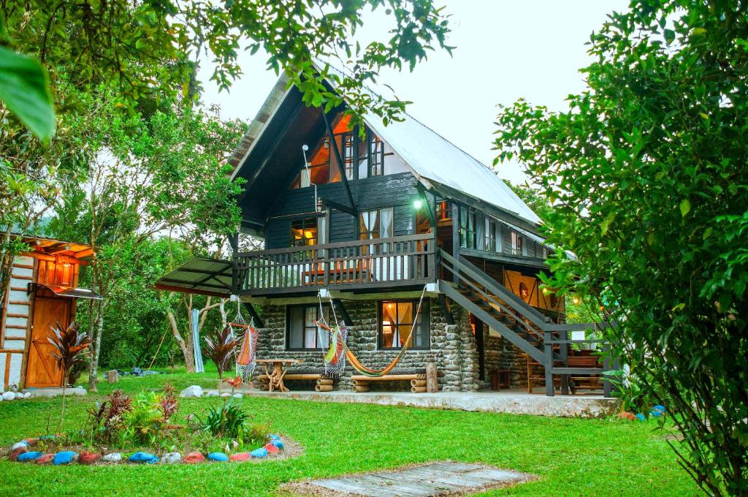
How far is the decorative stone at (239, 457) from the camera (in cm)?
740.2
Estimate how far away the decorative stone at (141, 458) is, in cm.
715.2
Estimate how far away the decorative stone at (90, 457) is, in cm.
704.3
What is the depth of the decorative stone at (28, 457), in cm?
724.2
